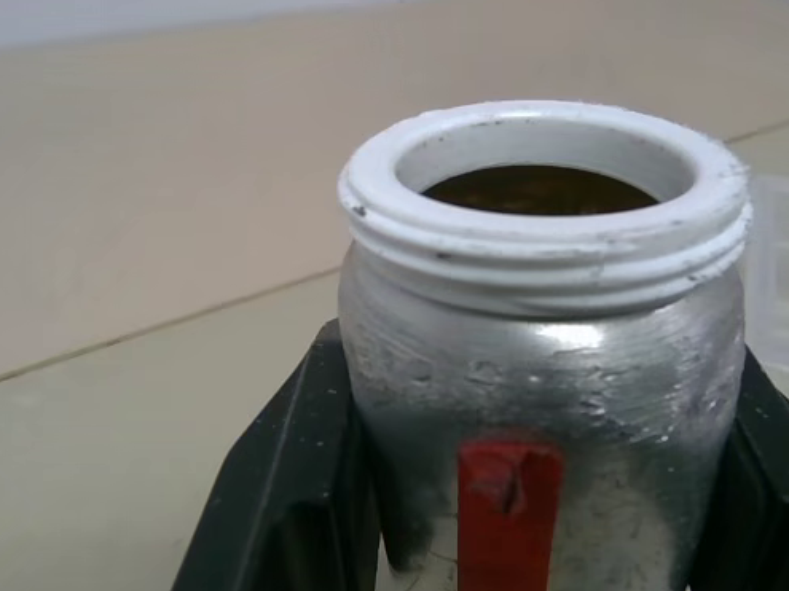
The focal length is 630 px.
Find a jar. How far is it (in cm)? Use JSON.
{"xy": [537, 379], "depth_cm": 5.5}
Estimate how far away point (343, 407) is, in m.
0.07
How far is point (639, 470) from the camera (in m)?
0.06
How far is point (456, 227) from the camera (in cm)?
5.5
